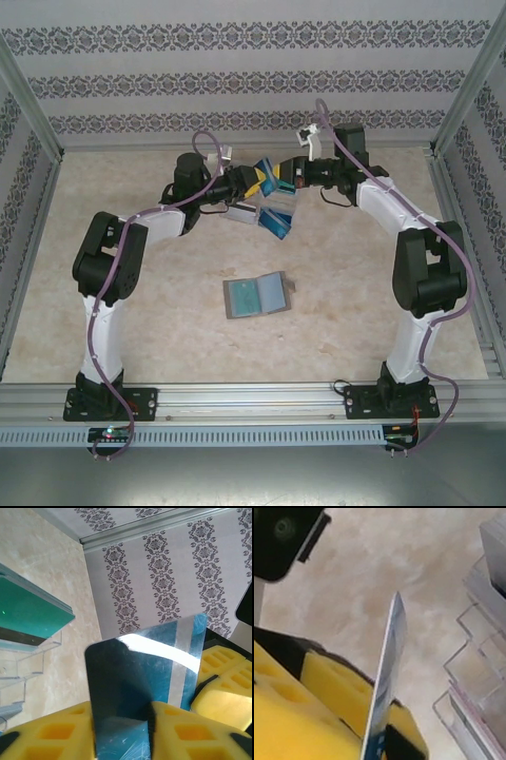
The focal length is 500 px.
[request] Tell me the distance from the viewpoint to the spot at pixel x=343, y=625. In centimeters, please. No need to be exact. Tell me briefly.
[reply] 45 centimeters, roughly.
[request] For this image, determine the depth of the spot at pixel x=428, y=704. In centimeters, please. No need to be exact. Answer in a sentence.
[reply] It's 35 centimeters away.
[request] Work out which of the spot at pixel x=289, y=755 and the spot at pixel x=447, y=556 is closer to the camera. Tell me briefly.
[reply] The spot at pixel x=289, y=755, by the look of it.
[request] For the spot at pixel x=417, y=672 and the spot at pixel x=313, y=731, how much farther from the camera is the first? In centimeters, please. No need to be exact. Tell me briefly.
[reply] Something like 26 centimeters.
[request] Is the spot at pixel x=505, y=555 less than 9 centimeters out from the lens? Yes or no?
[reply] No
